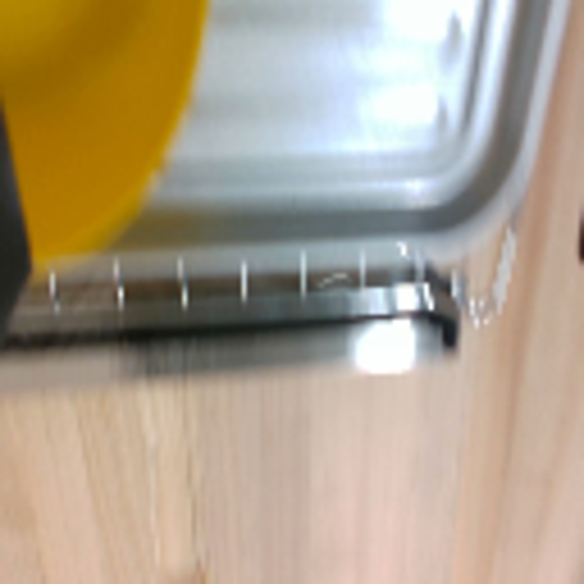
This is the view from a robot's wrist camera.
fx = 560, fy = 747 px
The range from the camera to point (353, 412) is 13 in.
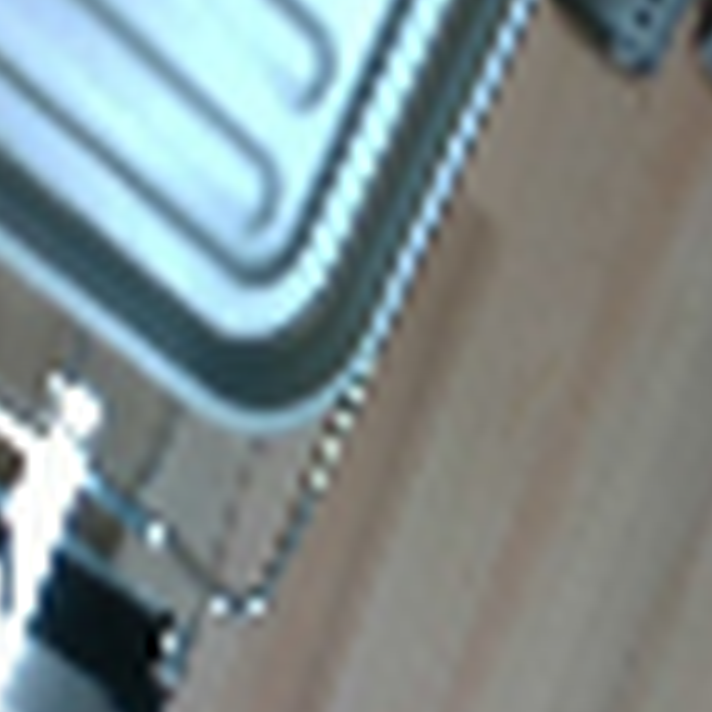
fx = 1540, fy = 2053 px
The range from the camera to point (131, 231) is 12 in.
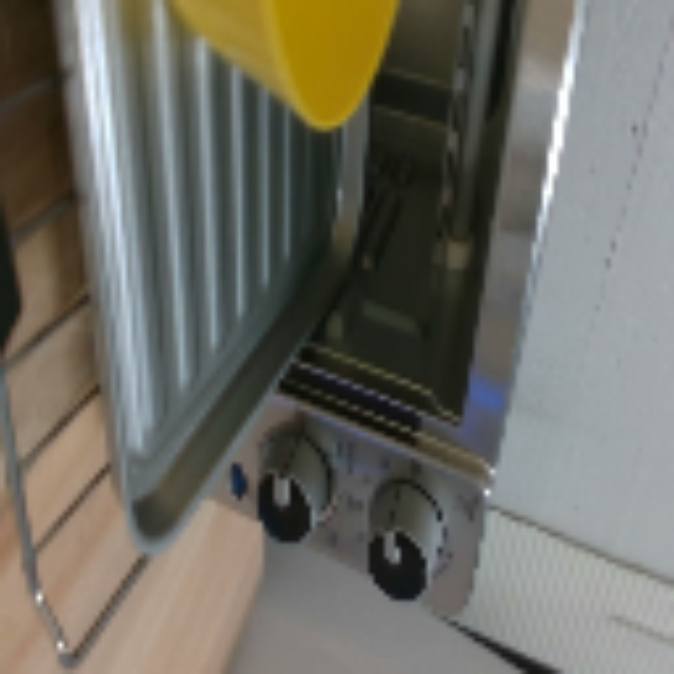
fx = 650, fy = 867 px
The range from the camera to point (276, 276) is 12 in.
